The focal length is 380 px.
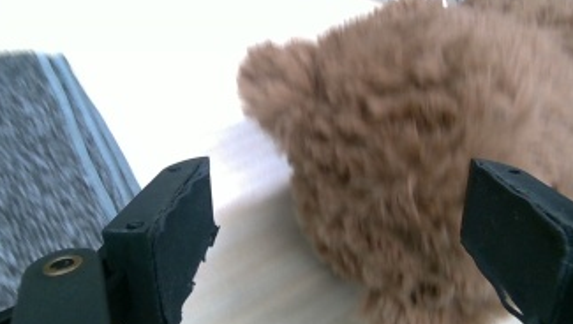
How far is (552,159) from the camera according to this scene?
4.48 inches

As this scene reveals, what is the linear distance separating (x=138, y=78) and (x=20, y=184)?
0.095 meters

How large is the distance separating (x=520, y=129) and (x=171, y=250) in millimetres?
104

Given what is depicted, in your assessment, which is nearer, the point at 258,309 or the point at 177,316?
the point at 177,316

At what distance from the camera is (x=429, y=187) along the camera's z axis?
0.379ft

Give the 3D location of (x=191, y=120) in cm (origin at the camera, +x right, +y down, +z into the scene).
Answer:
(-5.8, -2.6, 23.9)

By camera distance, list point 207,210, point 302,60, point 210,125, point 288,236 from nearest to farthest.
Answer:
point 207,210, point 302,60, point 288,236, point 210,125

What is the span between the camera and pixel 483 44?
0.122 m

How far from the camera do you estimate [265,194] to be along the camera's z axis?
222 millimetres

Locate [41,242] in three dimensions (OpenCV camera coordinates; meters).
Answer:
(-0.109, 0.036, 0.174)

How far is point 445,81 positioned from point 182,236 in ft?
0.301

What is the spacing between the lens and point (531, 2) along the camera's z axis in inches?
7.59

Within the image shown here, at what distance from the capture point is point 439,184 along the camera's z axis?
0.372 ft

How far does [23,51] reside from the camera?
239mm

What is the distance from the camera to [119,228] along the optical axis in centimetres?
6.9

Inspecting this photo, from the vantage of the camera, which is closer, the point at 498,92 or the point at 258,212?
the point at 498,92

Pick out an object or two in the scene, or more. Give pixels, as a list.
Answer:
- bear (461, 171)

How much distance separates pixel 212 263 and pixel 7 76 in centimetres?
15.2
